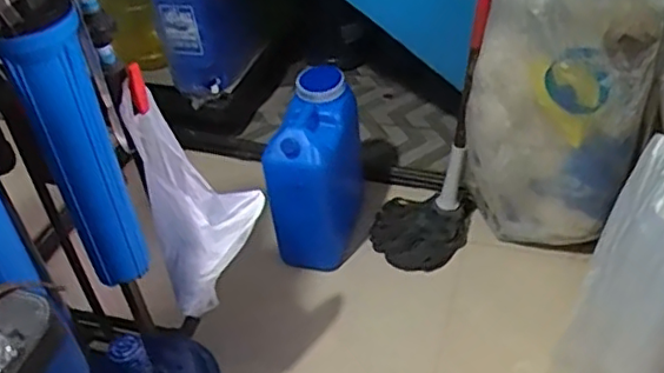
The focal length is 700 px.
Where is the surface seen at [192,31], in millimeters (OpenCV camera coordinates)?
(-421, -469, 2106)

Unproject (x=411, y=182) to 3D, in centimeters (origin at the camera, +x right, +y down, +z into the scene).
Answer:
(23.5, -1.1, 209.4)

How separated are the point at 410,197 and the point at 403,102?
52.2cm

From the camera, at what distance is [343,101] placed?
1758 millimetres

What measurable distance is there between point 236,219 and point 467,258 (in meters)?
0.733

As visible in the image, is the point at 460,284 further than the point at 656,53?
Yes

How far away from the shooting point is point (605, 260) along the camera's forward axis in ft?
4.176

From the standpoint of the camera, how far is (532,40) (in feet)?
4.842

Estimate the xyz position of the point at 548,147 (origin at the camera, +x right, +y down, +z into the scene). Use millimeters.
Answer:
(490, -88, 1609)

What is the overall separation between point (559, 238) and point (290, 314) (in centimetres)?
69.8

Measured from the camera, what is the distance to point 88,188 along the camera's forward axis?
1231mm

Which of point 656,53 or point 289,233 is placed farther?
point 289,233

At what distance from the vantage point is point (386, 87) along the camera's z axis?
8.194 feet

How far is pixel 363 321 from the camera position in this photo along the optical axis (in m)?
1.742

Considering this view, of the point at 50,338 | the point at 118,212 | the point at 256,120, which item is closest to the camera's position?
the point at 50,338

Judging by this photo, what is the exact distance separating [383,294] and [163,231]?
66.1 cm

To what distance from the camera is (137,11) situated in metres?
2.432

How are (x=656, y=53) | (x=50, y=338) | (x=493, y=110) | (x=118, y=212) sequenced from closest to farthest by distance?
(x=50, y=338) → (x=118, y=212) → (x=656, y=53) → (x=493, y=110)

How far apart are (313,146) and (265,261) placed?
33.8 centimetres

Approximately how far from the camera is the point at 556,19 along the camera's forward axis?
1427 millimetres

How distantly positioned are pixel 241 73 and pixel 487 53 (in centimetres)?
97.7

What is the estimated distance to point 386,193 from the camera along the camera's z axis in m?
2.058

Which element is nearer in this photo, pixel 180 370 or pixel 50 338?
pixel 50 338
